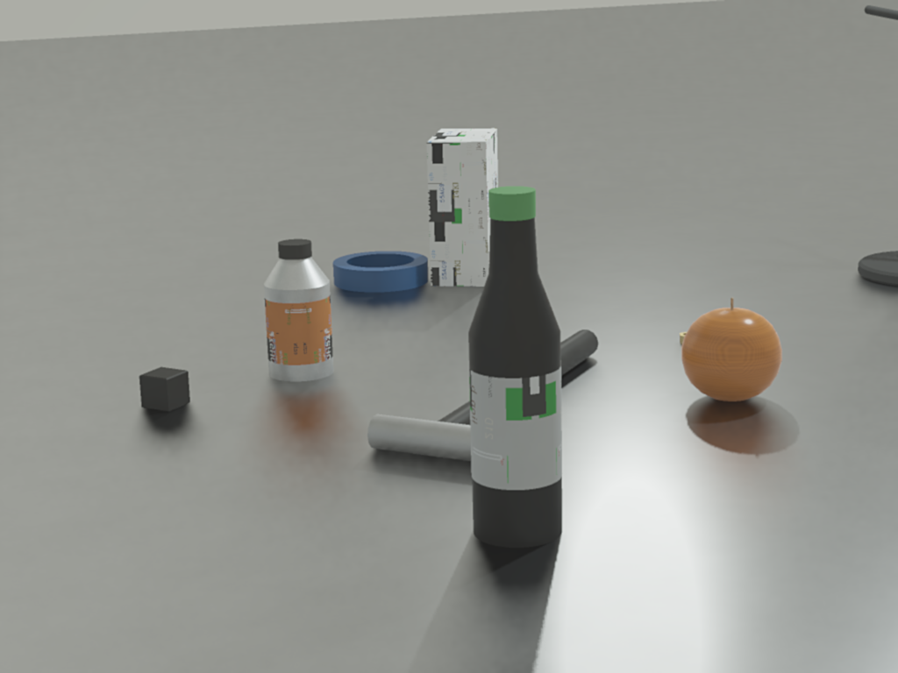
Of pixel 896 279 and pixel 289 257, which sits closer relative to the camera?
pixel 289 257

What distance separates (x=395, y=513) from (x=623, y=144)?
179.6 centimetres

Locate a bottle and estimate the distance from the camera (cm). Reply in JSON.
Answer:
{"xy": [298, 315], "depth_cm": 146.4}

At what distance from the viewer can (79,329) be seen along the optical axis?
1.688 meters

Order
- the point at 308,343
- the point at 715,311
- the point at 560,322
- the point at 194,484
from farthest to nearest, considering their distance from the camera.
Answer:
1. the point at 560,322
2. the point at 308,343
3. the point at 715,311
4. the point at 194,484

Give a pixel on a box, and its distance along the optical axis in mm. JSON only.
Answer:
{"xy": [460, 204], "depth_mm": 1803}

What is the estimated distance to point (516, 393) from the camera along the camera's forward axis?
1.058 metres

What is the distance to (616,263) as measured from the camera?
192.4cm

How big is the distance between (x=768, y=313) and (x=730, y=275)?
0.580 ft

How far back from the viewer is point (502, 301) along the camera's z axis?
3.457 feet

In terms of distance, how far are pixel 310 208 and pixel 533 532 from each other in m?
1.310

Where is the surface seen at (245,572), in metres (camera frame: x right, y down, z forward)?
(-0.129, 0.150, 1.056)

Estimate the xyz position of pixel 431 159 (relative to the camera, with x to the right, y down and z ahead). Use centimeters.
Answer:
(-1.8, -19.2, 179.5)

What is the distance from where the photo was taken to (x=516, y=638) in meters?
0.951

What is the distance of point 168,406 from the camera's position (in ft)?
4.585

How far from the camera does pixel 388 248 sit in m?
2.043

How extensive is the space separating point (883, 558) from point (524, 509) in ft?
0.751

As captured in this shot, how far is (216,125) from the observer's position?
325.1 centimetres

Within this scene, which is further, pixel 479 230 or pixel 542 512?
pixel 479 230
